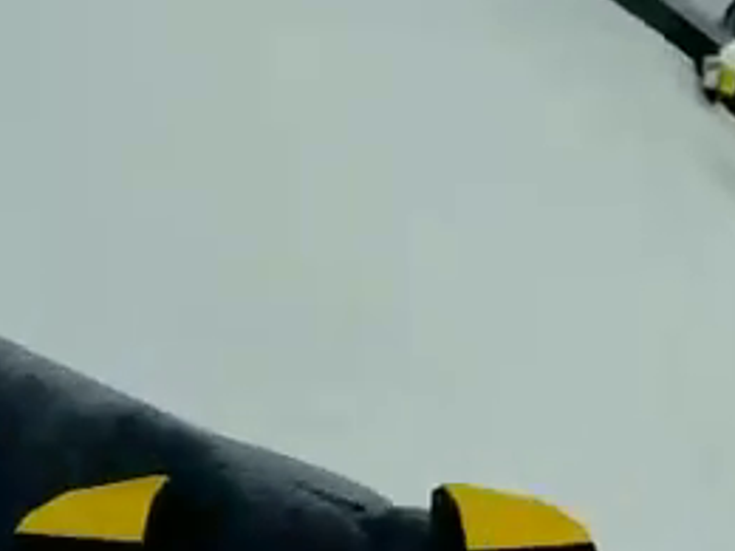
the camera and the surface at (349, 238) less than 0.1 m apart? no
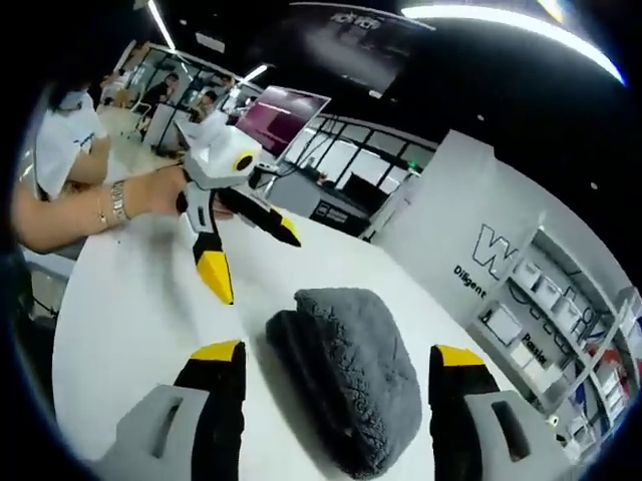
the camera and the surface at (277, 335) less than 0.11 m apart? no
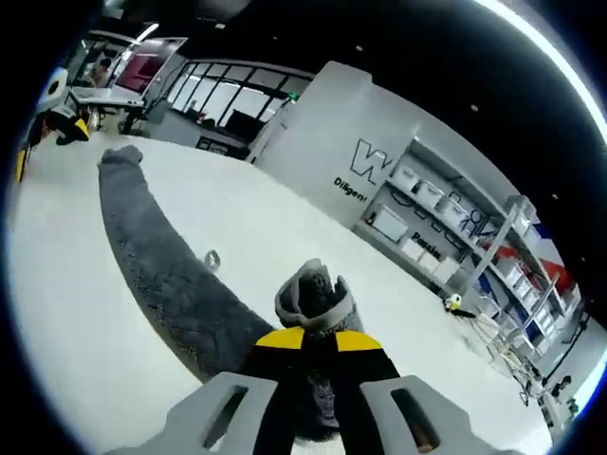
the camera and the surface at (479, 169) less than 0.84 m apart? no
